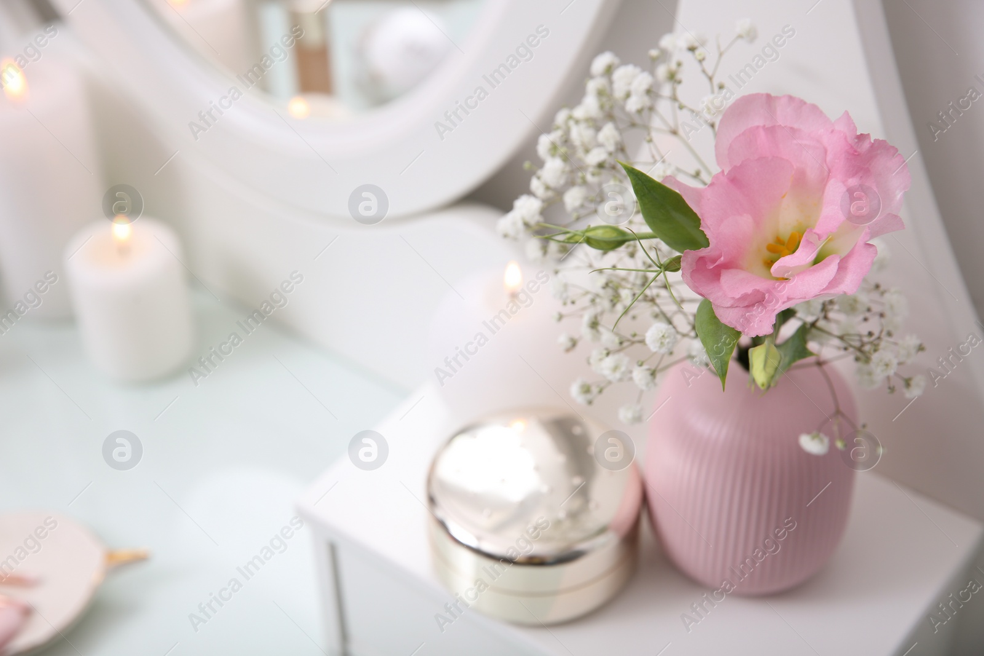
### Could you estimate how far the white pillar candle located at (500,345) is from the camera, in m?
0.705 meters, roughly.

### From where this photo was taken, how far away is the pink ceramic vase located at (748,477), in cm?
Its depth is about 61.4 centimeters.

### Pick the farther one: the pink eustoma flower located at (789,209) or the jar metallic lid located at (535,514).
The jar metallic lid, it's more distant.

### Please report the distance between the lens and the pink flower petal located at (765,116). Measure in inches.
It's roughly 20.1 inches from the lens.

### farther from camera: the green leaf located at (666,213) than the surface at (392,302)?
No

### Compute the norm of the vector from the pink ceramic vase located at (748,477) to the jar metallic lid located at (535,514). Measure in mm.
About 96 millimeters, straight-line.

